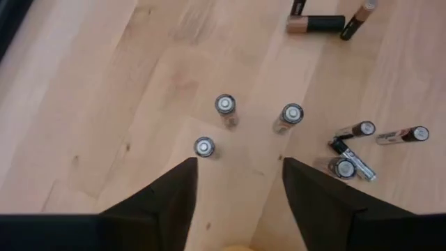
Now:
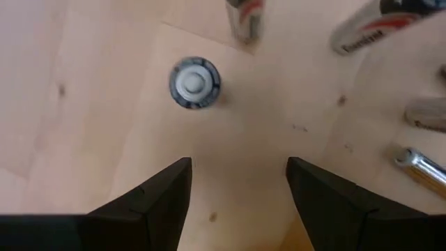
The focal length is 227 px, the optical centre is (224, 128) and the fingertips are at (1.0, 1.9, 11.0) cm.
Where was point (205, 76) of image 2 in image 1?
[208, 144]
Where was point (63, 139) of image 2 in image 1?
[123, 175]
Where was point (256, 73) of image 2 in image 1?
[234, 142]
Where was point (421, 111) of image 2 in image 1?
[320, 164]
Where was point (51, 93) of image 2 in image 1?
[121, 148]
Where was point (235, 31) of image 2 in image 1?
[223, 122]
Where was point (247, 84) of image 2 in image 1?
[230, 147]
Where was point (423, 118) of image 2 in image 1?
[320, 168]
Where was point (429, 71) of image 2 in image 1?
[322, 143]
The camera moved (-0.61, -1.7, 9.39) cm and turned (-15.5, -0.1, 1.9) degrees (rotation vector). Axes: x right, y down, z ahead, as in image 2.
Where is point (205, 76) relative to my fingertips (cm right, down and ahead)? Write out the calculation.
Match in image 1: (208, 144)
Lens distortion: small
With the camera's turn undone = (208, 144) rotated by (15.5, 0.1, -1.9) degrees = (208, 82)
Parallax in y = 82 - 76 = 6 px, too small to triangulate
Estimated depth ~ 6.0 cm
Right of the camera = (x - centre x) * depth / focal length = (205 - 224) * 6.0 / 227 = -0.5 cm
Down from the camera = (y - centre y) * depth / focal length = (76 - 128) * 6.0 / 227 = -1.4 cm
From the fingertips = (right, down, depth) - fingertips = (-0.5, -1.4, 6.0) - (1.0, 1.9, 11.0) = (-1.5, -3.3, -5.0) cm
Between the fingers? no
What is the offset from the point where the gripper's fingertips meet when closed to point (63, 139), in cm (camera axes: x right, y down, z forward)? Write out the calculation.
Match in image 1: (123, 175)
Lens distortion: small
With the camera's turn undone = (123, 175) rotated by (15.5, 0.1, -1.9) degrees = (126, 116)
Parallax in x = 126 - 63 = 63 px
Pixels from centre = 126 - 224 = -98 px
Depth = (focal length * move right - pixels from centre * move ahead) / parallax = (227 * (-0.61) - (-98) * 9.39) / 63 = (-138.47 - (-920.22)) / 63 = 781.75 / 63 = 12.4 cm
Right of the camera ~ -9.0 cm
Down from the camera ~ 0.6 cm
From the fingertips = (right, down, depth) - fingertips = (-9.0, 0.6, 12.4) - (1.0, 1.9, 11.0) = (-10.0, -1.3, 1.4) cm
Between the fingers? no
